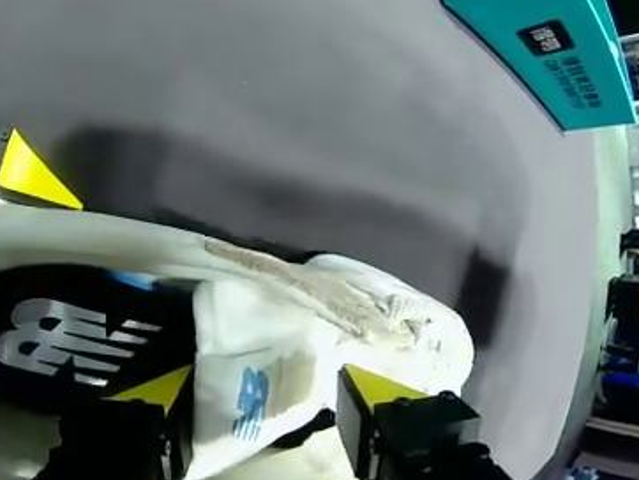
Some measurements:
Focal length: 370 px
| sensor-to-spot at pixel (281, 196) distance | 201 mm |
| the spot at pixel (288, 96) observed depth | 202 mm |
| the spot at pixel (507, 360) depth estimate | 376 mm |
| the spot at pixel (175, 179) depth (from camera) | 166 mm |
